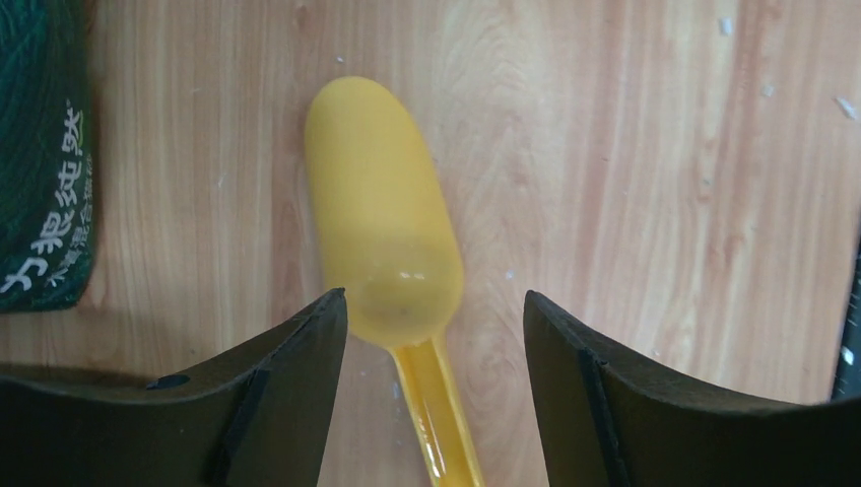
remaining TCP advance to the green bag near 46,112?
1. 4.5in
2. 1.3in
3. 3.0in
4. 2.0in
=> 4. 2.0in
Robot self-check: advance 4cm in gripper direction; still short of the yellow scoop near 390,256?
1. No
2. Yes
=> 1. No
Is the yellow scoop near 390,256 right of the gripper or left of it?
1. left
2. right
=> 1. left
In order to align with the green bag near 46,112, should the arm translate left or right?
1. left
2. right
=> 1. left
